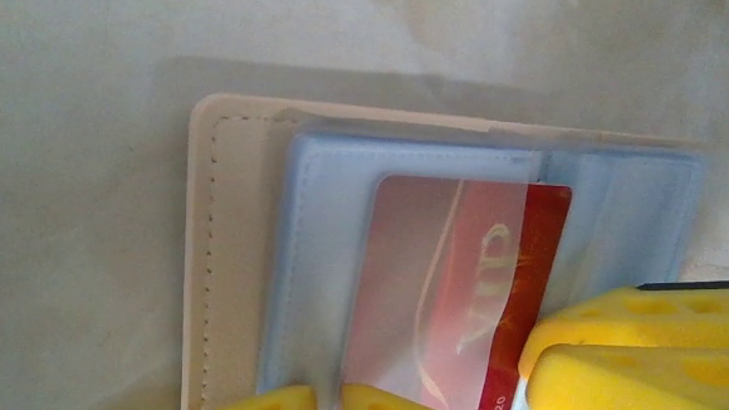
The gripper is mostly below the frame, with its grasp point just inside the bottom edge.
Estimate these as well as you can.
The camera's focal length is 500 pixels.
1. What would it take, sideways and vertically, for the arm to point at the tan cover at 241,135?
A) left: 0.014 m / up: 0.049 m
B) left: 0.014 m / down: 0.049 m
A
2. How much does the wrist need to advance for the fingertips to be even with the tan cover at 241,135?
0.011 m.
